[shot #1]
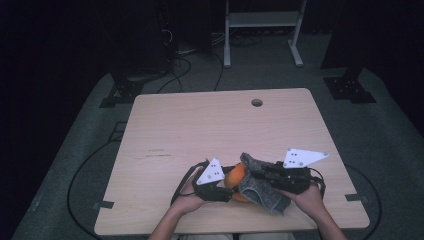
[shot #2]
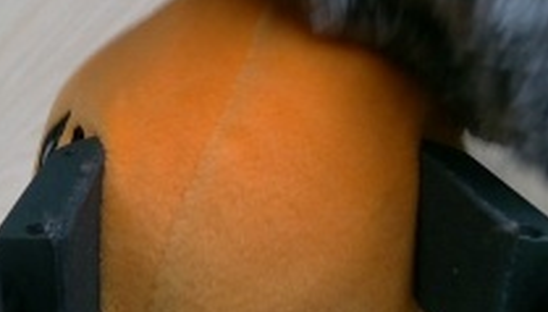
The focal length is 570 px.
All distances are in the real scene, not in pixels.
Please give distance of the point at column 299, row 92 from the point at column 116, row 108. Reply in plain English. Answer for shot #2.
0.030 m

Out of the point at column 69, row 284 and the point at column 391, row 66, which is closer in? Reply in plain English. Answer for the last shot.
I'd say the point at column 69, row 284.

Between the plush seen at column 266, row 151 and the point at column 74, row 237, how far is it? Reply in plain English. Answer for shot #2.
I get 0.030 m.

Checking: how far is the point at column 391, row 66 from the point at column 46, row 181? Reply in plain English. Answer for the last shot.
Close to 0.057 m.

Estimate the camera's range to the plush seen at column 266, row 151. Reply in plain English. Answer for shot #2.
It's about 0.083 m away.

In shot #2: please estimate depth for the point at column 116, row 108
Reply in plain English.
Maybe 0.090 m.

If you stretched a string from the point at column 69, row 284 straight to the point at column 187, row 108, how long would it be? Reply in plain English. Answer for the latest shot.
It comes to 0.031 m.

